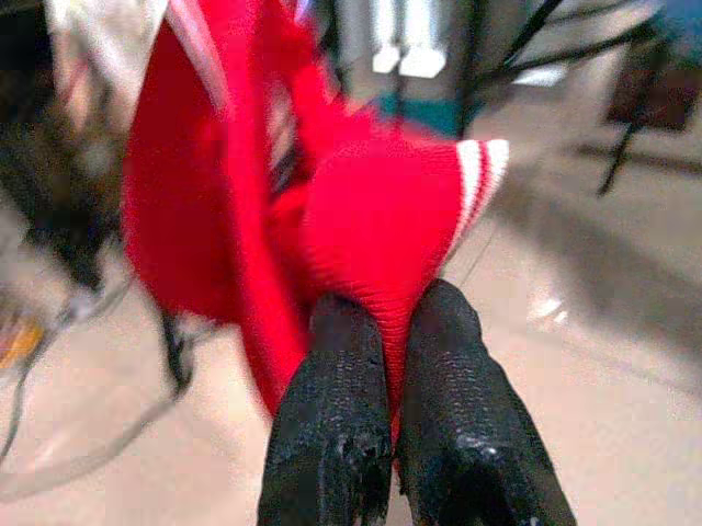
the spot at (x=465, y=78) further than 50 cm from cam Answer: Yes
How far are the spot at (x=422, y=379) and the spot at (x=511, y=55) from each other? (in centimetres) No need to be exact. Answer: 93 cm
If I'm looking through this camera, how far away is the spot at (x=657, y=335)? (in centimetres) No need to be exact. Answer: 89 cm
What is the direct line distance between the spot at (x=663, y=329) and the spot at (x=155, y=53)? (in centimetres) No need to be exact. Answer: 105 cm
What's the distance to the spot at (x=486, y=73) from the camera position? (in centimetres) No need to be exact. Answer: 86 cm
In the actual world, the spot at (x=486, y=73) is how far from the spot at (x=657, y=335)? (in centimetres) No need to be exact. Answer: 63 cm
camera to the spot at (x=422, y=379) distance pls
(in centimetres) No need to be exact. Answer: 6 cm
